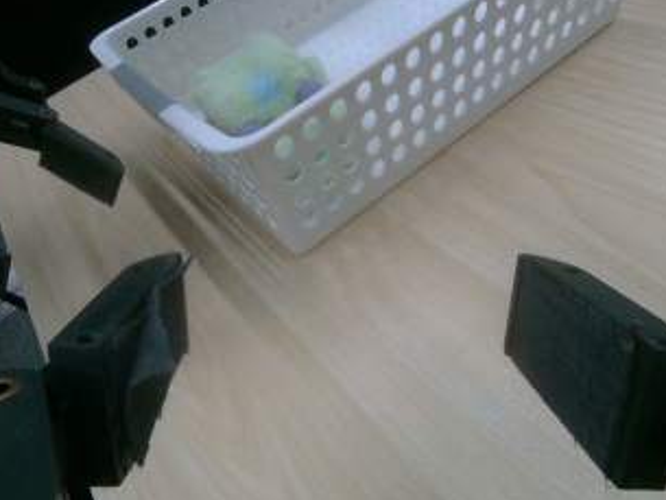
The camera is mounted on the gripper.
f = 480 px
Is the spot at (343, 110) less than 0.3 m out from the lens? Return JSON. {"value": true}
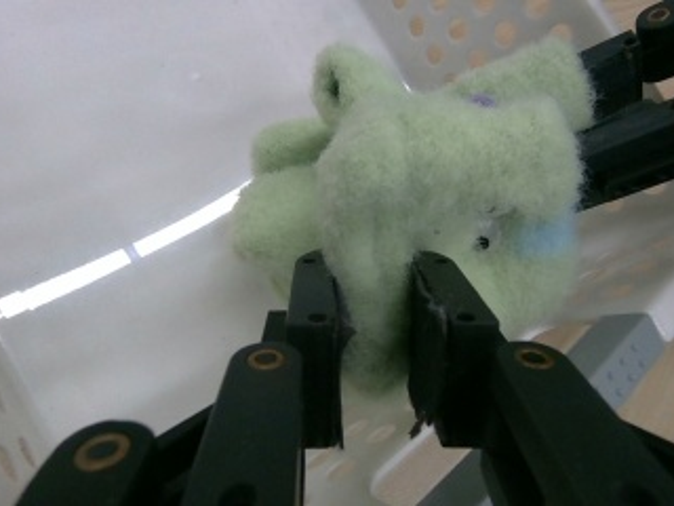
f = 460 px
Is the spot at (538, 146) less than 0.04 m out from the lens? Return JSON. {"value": false}
